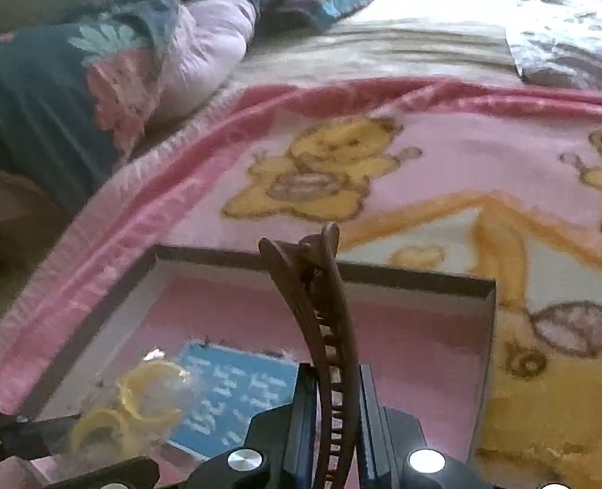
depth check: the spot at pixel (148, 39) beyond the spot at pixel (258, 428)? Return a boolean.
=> true
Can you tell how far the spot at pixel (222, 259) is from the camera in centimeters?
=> about 34.9cm
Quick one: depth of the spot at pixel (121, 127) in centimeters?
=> about 52.6cm
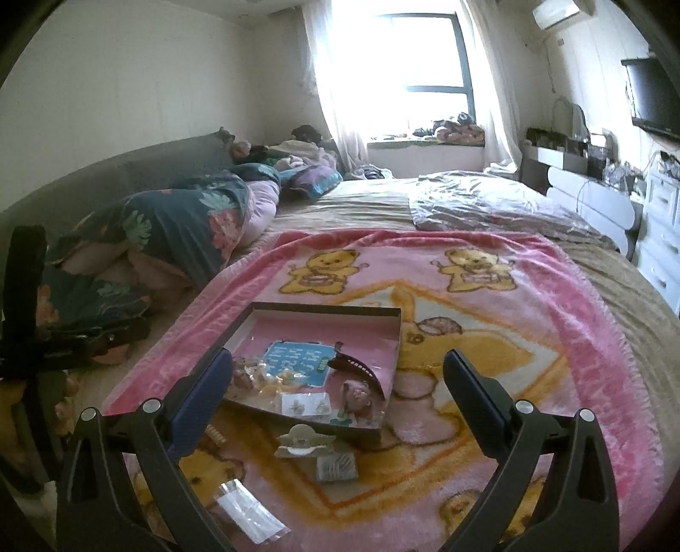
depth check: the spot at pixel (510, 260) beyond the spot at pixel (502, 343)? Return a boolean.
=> true
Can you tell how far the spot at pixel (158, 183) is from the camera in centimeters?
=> about 125.3cm
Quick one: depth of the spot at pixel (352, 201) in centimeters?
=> about 120.3cm
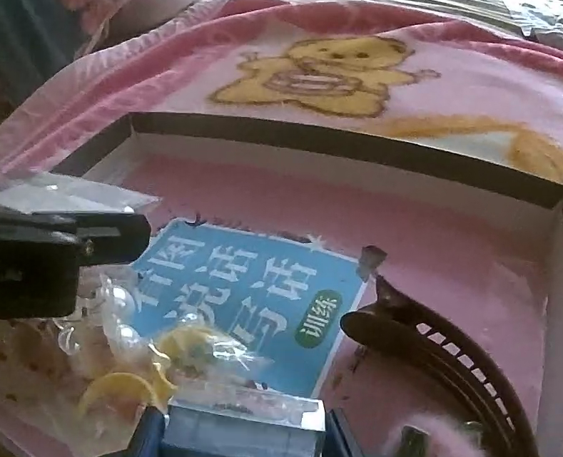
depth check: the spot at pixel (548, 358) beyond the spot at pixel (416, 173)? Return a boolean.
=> false
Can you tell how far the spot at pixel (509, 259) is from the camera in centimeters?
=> about 21.2cm
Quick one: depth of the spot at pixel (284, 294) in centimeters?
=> about 20.2cm
